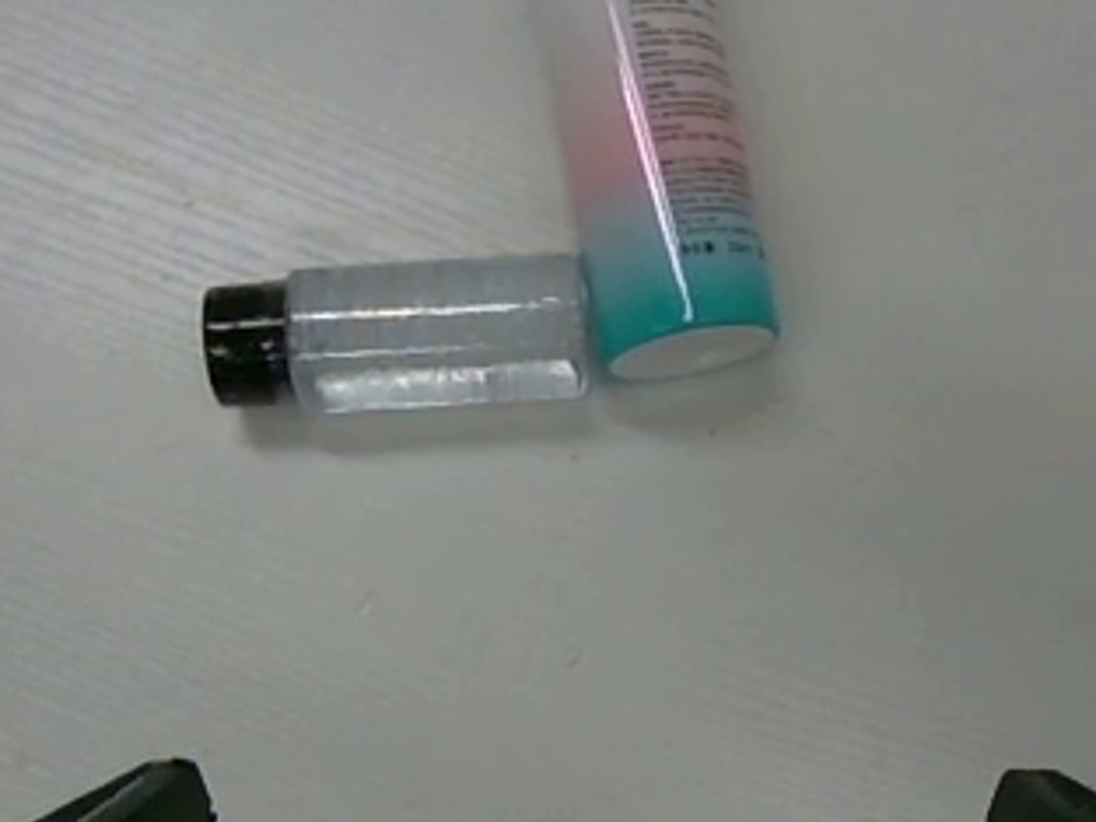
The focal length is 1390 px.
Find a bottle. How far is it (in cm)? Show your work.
Position in the image: (628, 22)
Opposite edges: (553, 85), (722, 56)
Apparent size = √((722 − 553)² + (85 − 56)²) = 171 px
Actual size ≈ 4.1 cm
Depth = focal length × actual size / apparent size = 1390 × 4.1 / 171 = 33.3 cm
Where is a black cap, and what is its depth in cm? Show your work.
Position in the image: (246, 320)
Opposite edges: (246, 285), (246, 404)
Apparent size = 404 − 285 = 119 px
Actual size ≈ 2.8 cm
Depth = focal length × actual size / apparent size = 1390 × 2.8 / 119 = 32.7 cm
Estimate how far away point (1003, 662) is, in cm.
34.7
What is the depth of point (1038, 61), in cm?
36.5
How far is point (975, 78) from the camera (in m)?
0.364
